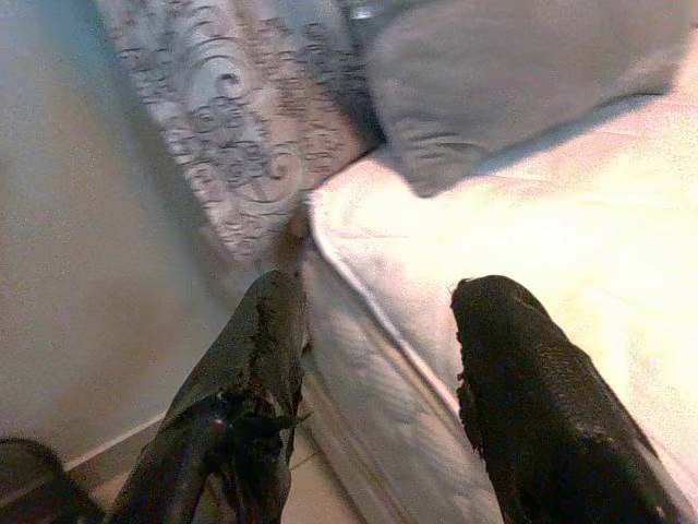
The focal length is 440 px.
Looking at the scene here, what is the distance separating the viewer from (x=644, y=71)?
1.348 ft

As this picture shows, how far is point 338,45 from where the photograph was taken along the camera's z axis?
0.39 meters

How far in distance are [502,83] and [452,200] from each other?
10.8cm

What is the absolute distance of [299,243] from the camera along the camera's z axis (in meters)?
0.45

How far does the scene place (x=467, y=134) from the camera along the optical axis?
1.237 feet

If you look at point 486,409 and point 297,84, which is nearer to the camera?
point 486,409

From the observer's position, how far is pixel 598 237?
0.37 meters

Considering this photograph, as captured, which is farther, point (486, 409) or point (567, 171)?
point (567, 171)

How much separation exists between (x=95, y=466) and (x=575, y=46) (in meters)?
0.98

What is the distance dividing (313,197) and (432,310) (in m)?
0.16

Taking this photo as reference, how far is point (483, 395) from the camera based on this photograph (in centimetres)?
8.2

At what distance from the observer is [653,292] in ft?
1.08

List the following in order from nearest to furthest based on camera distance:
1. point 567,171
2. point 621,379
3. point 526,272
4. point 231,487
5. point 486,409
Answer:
point 231,487 → point 486,409 → point 621,379 → point 526,272 → point 567,171

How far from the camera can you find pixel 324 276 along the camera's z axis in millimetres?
466

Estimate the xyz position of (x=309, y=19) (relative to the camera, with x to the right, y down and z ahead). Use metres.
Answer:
(-0.037, -0.200, 0.368)

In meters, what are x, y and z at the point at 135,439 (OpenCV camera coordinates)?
(-0.416, 0.348, 0.833)

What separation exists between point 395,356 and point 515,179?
0.20 meters

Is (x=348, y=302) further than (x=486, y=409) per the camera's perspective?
Yes

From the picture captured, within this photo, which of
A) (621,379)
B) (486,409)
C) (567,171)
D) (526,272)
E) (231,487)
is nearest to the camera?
(231,487)

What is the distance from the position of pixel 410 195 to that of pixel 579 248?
0.15 meters

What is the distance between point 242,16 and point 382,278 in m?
0.24

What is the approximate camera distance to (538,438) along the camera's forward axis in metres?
0.06

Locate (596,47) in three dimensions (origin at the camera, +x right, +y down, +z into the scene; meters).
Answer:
(0.204, -0.176, 0.368)
